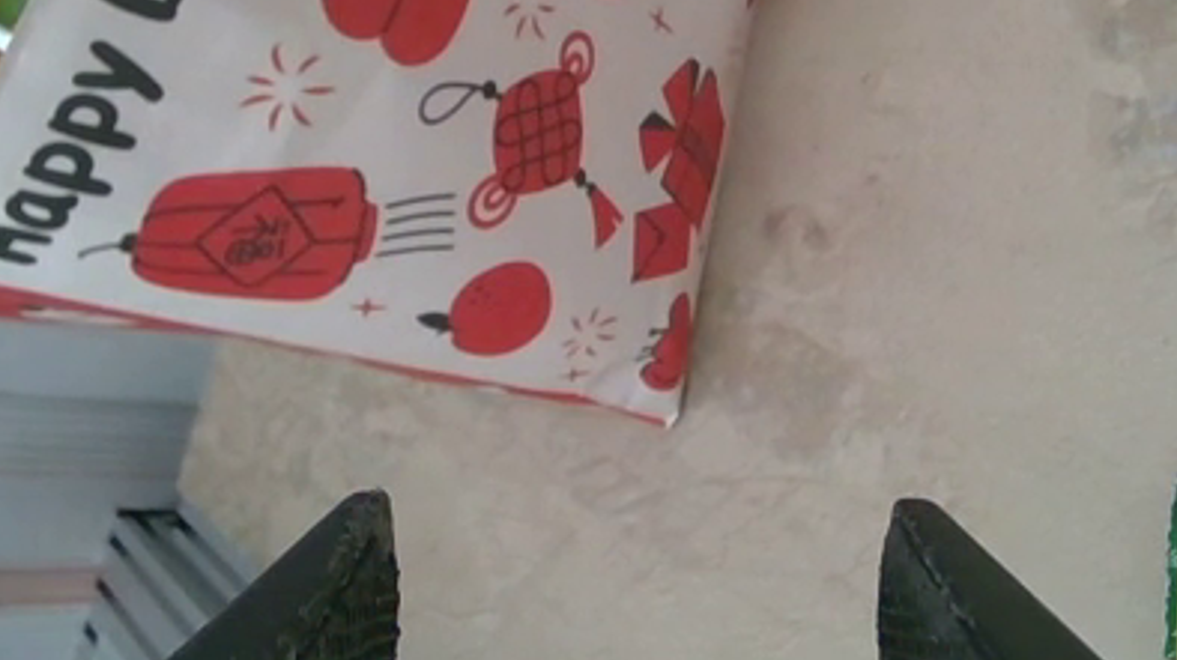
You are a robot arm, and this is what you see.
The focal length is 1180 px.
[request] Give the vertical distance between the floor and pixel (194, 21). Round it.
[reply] About 22 cm
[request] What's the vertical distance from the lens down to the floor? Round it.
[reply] About 33 cm
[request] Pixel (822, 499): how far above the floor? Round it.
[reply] About 0 cm
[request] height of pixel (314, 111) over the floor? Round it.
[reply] About 19 cm
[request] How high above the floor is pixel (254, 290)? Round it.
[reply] About 18 cm
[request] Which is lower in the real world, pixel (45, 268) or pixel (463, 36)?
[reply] Pixel (463, 36)
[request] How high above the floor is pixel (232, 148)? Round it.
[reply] About 20 cm
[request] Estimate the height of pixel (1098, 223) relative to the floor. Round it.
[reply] About 0 cm
